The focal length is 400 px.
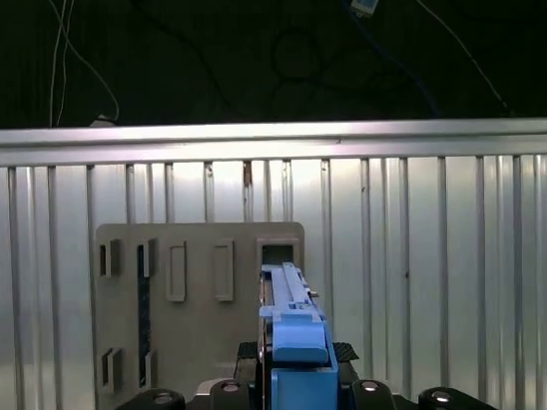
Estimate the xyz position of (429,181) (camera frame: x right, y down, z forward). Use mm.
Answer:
(161, -25, 409)

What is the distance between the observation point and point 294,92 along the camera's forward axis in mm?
1226

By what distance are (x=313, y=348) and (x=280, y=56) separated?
3.968 feet

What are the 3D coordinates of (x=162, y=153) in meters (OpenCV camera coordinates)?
(-0.113, -0.053, 0.402)

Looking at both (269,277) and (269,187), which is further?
(269,187)

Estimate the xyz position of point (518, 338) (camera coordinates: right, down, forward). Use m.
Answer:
(0.255, 0.139, 0.410)

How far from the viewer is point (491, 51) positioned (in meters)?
1.237

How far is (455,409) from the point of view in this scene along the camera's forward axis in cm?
10.4

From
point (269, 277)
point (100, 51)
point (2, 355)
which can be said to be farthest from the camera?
point (100, 51)

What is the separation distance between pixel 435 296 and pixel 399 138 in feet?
0.551

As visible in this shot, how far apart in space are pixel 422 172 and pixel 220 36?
0.998 metres

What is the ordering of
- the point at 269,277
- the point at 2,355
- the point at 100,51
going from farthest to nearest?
the point at 100,51 → the point at 2,355 → the point at 269,277

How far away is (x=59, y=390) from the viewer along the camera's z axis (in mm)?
399

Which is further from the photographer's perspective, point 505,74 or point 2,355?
point 505,74

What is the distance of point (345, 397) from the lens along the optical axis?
0.123 metres

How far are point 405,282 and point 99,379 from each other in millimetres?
318

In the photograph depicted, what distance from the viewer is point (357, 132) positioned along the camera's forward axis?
0.406 m

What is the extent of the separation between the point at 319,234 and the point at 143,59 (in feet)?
3.436

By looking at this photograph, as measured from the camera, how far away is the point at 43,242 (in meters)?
0.398

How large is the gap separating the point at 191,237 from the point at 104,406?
0.194m

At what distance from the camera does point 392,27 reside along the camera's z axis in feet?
4.036

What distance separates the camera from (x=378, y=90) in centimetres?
123.0

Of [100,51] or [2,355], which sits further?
[100,51]
